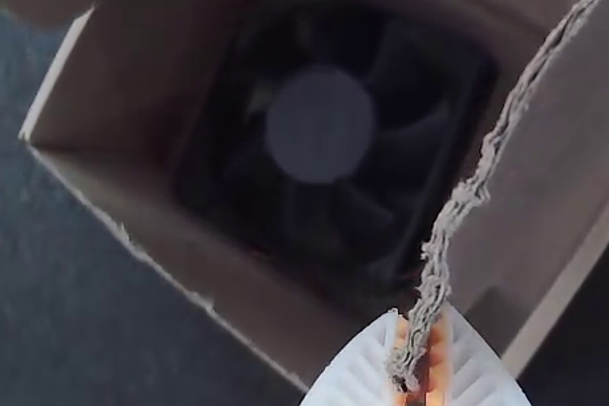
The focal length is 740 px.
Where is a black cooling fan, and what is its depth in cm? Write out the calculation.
Position in the image: (333, 151)
Edges: (280, 261), (385, 11)
Span in the image = sqrt((385 - 280)^2 + (261 - 11)^2) = 271 px
Real span ≈ 10.0 cm
Distance = focal length * real span / span in the image = 740 * 10.0 / 271 = 27.3 cm
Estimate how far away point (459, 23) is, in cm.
27.1
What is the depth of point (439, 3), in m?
0.273
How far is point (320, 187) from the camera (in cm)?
25.9
